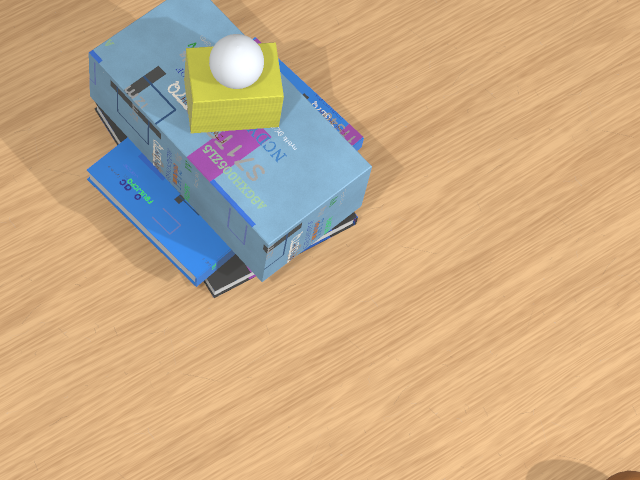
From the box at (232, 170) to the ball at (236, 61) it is 0.1 m.
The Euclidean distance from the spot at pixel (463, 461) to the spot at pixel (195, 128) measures 0.3 m.
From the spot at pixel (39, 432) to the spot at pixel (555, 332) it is 0.4 m.
